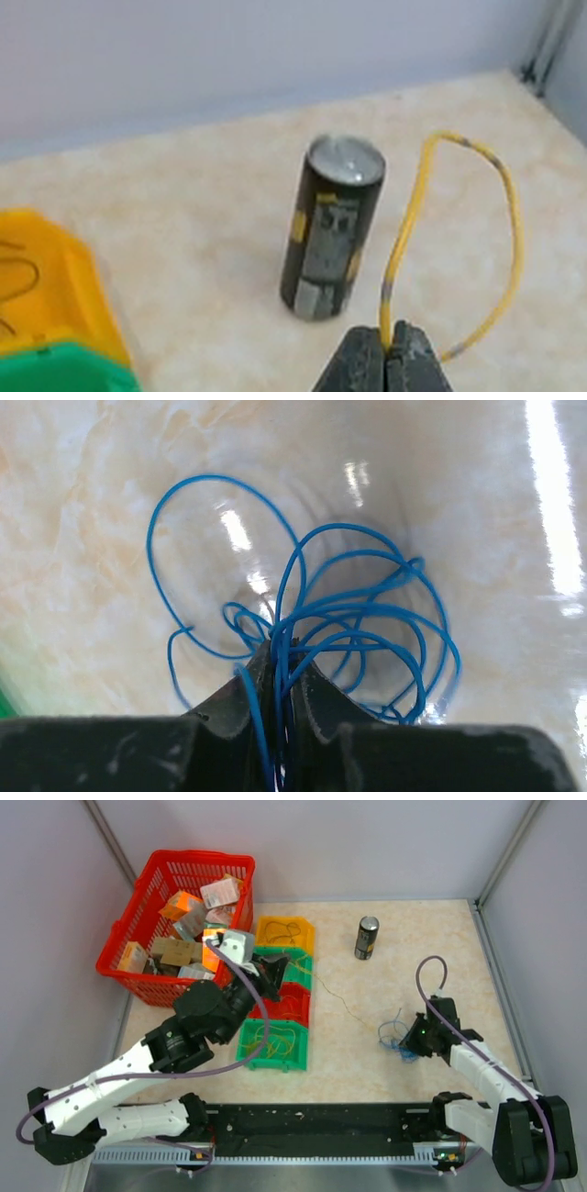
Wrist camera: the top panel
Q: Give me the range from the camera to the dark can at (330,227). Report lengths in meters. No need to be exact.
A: 0.59 meters
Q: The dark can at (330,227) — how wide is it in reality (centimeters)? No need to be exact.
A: 6 centimeters
